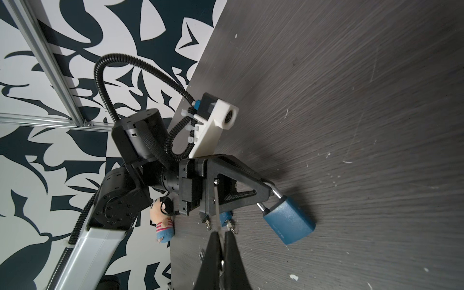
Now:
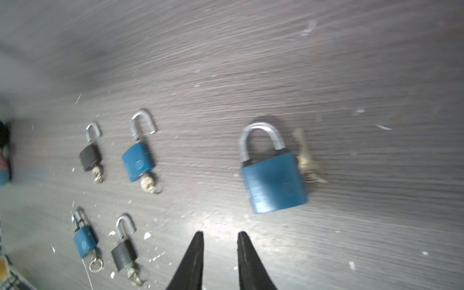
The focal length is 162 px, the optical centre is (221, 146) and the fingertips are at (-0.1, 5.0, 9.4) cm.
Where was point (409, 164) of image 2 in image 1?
[375, 186]
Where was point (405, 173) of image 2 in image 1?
[375, 194]
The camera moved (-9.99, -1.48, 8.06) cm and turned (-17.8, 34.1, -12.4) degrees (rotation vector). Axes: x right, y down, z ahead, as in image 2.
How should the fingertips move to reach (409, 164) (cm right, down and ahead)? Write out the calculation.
In image 1: (375, 186)
Lens distortion: small
With the camera's turn undone = (375, 186) rotated by (17.8, -34.1, 12.4) degrees = (242, 145)
Shift in x = 242 - 409 = -167 px
Pixels from centre = 242 - 221 = 21 px
Depth = (focal length * move right - pixels from centre * move ahead) / shift = (162 * (-9.99) - 21 * 8.06) / (-167) = (-1618.38 - 169.26) / (-167) = -1787.64 / (-167) = 10.7 cm
Right of the camera = (x - centre x) * depth / focal length = (409 - 221) * 10.7 / 162 = 12.4 cm
Down from the camera = (y - centre y) * depth / focal length = (164 - 146) * 10.7 / 162 = 1.2 cm
From the fingertips = (right, down, depth) - fingertips = (12.4, 1.2, 10.7) - (-0.1, 5.0, 9.4) = (12.5, -3.8, 1.3) cm
Between the fingers? no
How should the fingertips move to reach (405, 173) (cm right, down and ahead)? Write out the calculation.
In image 1: (375, 194)
Lens distortion: small
With the camera's turn undone = (375, 194) rotated by (17.8, -34.1, 12.4) degrees = (240, 150)
Shift in x = 240 - 405 = -165 px
Pixels from centre = 240 - 221 = 19 px
Depth = (focal length * move right - pixels from centre * move ahead) / shift = (162 * (-9.99) - 19 * 8.06) / (-165) = (-1618.38 - 153.14) / (-165) = -1771.52 / (-165) = 10.7 cm
Right of the camera ≈ 12.2 cm
Down from the camera ≈ 1.6 cm
From the fingertips = (right, down, depth) - fingertips = (12.2, 1.6, 10.7) - (-0.1, 5.0, 9.4) = (12.3, -3.4, 1.3) cm
Between the fingers? no
